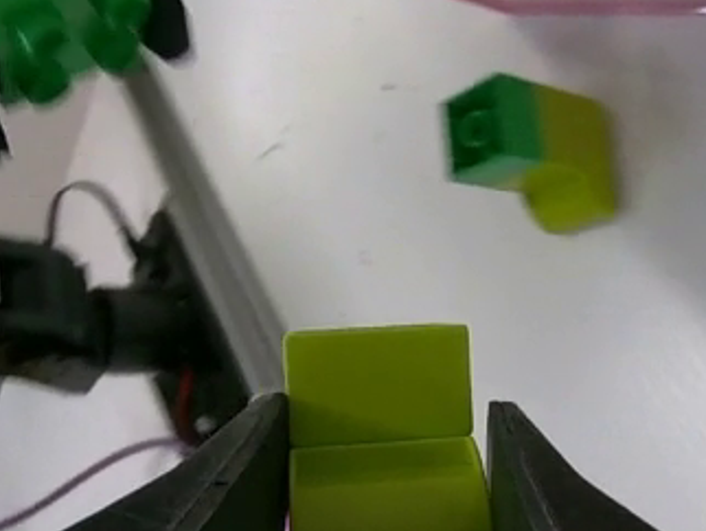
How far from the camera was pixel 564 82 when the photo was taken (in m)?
0.358

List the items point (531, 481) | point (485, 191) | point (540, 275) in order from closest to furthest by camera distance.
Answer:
point (531, 481)
point (540, 275)
point (485, 191)

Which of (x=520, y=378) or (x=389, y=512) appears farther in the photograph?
(x=520, y=378)

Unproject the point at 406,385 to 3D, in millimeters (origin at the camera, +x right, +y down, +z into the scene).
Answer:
(9, 21, 147)

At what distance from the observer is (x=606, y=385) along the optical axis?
12.93 inches

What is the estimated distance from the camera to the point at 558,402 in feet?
1.143

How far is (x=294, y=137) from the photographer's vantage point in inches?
21.08

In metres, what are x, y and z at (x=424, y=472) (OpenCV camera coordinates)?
(0.011, 0.033, 0.136)

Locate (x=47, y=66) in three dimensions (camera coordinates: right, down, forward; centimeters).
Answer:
(-5.5, -3.6, 16.1)

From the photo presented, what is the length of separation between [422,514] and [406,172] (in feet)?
1.060

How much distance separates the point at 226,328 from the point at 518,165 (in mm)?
304

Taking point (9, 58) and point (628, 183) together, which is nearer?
point (9, 58)

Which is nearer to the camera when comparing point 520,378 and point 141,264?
point 520,378

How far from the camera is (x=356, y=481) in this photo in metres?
0.135

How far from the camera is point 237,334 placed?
0.559 m

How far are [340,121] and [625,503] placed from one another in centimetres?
27.0

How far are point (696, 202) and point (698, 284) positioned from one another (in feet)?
0.096

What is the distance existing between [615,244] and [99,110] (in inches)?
22.90

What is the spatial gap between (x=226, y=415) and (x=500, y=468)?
46.8cm

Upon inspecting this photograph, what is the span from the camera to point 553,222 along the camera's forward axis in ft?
1.109

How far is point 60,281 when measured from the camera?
0.543 m

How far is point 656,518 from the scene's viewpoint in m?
0.305

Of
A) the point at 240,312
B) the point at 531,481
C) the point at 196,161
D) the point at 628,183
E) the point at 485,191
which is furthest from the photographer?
the point at 196,161
